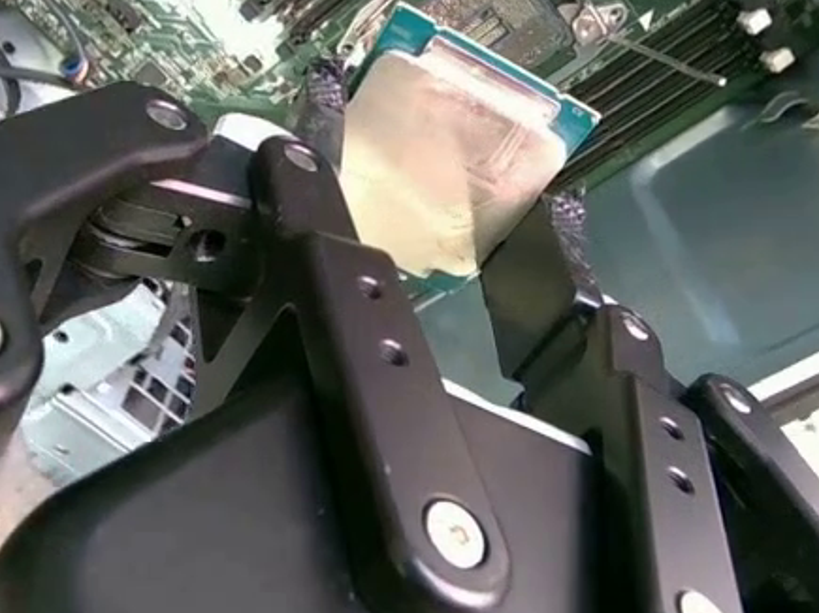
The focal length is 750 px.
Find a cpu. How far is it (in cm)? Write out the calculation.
Pixel: (462, 149)
Edges: (349, 102), (528, 207)
Apparent size = sqrt((528 - 349)^2 + (207 - 102)^2) = 208 px
True size ≈ 4.1 cm
Depth = focal length * true size / apparent size = 750 * 4.1 / 208 = 14.8 cm
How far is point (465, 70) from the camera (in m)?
0.137
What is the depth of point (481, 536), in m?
0.063
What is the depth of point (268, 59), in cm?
31.5
